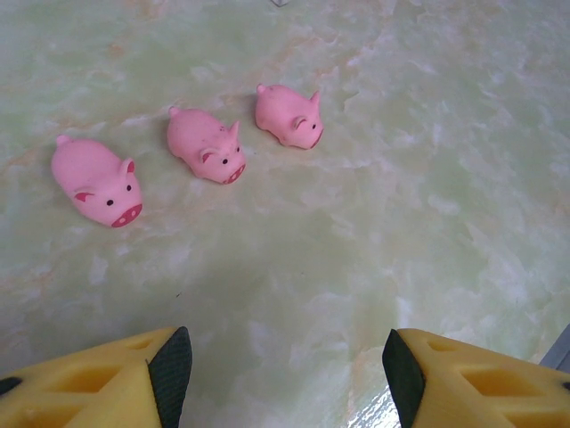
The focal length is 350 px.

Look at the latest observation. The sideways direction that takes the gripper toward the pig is left.
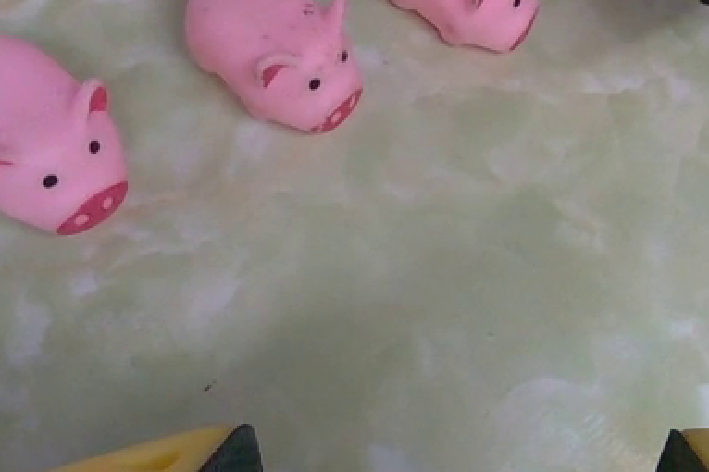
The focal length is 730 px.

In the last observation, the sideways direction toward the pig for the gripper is left.
